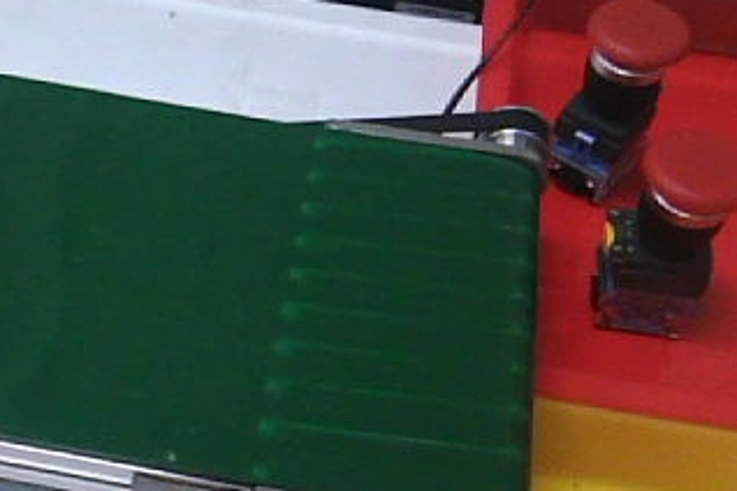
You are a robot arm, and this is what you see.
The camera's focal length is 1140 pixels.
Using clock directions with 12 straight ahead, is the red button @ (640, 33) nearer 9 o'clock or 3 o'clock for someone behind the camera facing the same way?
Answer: 3 o'clock
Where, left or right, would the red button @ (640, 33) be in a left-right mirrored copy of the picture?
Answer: left
